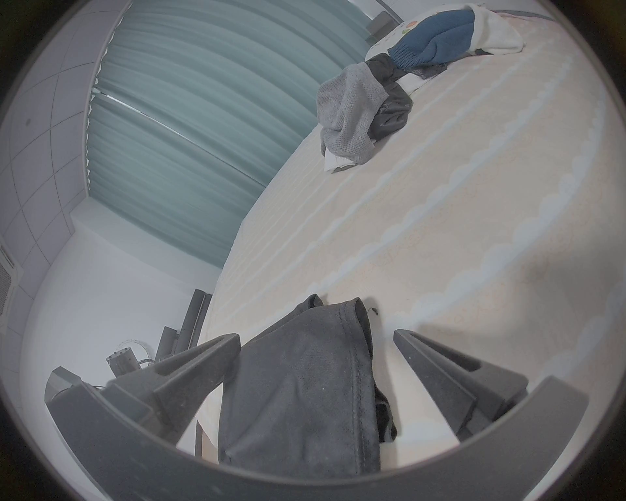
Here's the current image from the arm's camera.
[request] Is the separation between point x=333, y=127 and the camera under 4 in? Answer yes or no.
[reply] No.
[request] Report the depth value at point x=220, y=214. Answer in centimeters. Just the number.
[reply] 173.9
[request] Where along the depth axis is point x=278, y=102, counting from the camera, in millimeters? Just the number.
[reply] 1007
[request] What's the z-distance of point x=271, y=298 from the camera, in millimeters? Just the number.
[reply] 295
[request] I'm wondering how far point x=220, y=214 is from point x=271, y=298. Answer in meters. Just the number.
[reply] 1.808
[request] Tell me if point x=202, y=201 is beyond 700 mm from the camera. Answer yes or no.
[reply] Yes.
